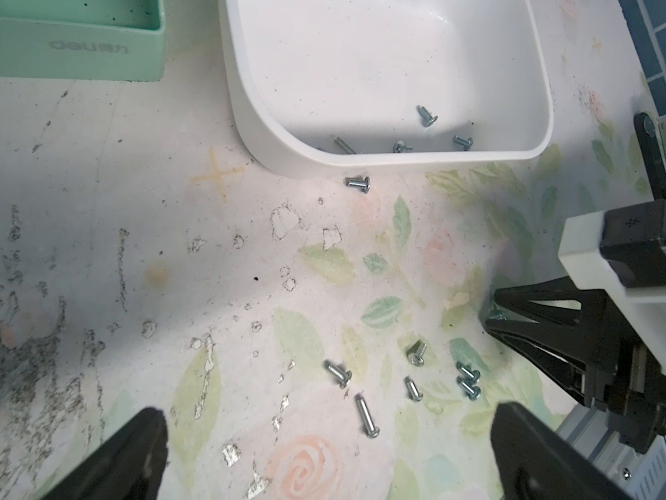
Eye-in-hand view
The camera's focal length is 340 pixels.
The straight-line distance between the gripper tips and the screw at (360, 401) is 14.9 centimeters.
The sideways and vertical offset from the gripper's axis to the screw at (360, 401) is 1.8 centimeters right and 11.9 centimeters down.
